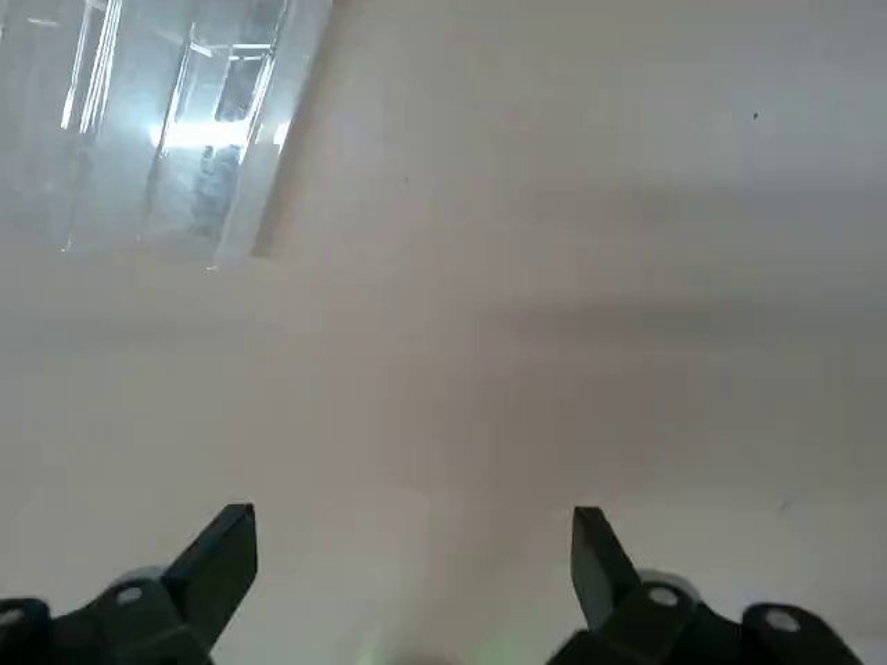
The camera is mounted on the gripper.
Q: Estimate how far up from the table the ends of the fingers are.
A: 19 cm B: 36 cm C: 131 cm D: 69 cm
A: B
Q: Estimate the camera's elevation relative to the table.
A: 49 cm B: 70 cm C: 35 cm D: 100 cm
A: A
